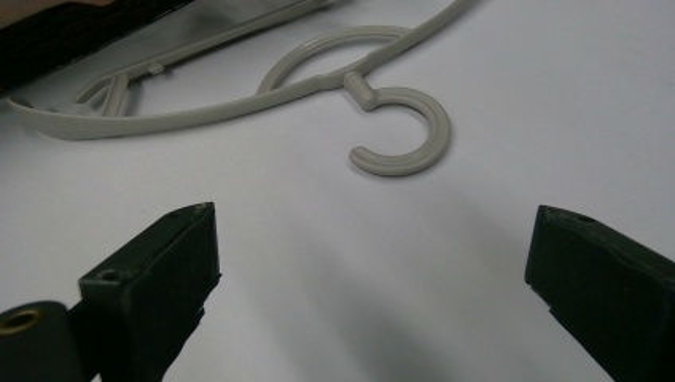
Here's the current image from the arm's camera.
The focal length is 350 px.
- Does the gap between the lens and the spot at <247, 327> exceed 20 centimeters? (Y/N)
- N.
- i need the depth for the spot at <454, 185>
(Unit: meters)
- About 0.182 meters.
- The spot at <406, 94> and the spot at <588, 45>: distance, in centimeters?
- 12.9 centimeters or so.
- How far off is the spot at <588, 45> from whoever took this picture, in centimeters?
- Its depth is about 22.9 centimeters.
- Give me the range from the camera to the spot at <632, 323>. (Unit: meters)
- Around 0.064 meters.
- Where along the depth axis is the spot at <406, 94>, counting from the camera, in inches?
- It's 8.6 inches away.
